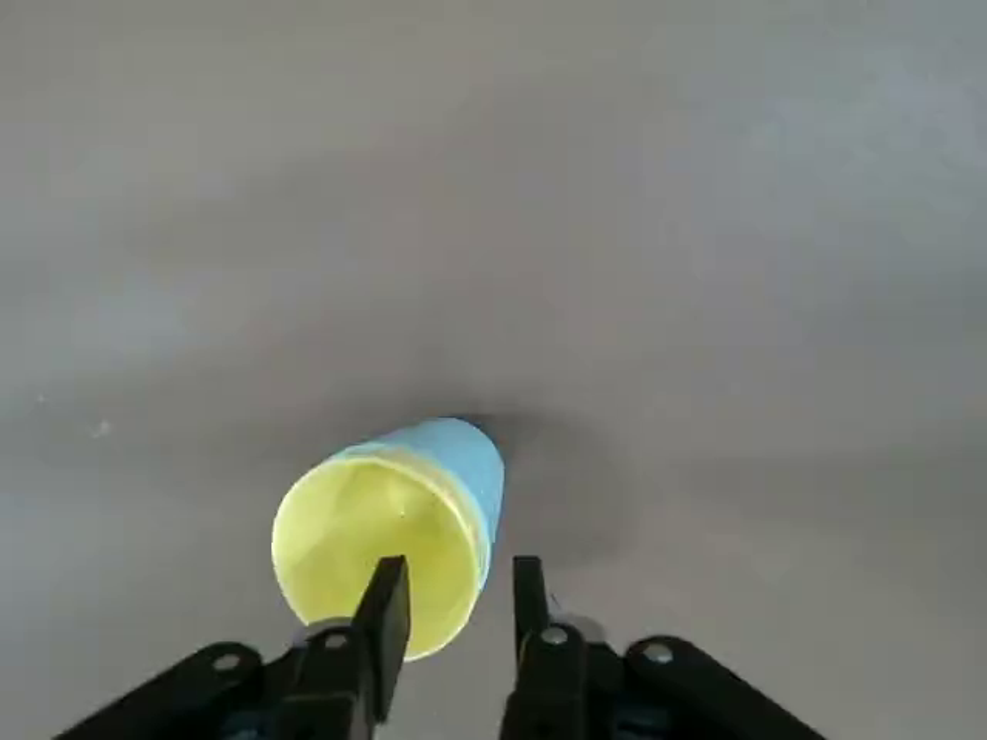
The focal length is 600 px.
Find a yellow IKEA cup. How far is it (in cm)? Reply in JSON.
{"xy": [409, 515], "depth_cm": 23.1}
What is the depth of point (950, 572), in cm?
26.4
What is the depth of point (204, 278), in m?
0.317
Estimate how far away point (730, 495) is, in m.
0.279
